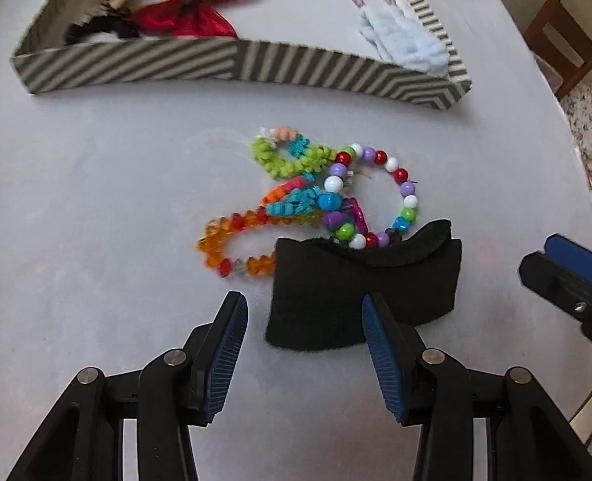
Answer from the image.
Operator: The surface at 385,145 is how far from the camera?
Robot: Approximately 19.0 centimetres.
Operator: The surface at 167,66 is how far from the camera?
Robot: Approximately 14.4 centimetres.
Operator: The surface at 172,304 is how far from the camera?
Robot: Approximately 13.3 centimetres.
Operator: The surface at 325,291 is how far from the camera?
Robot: Approximately 12.6 centimetres.
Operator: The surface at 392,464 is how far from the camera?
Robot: Approximately 14.1 centimetres.
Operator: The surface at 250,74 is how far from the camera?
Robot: Approximately 16.3 centimetres.
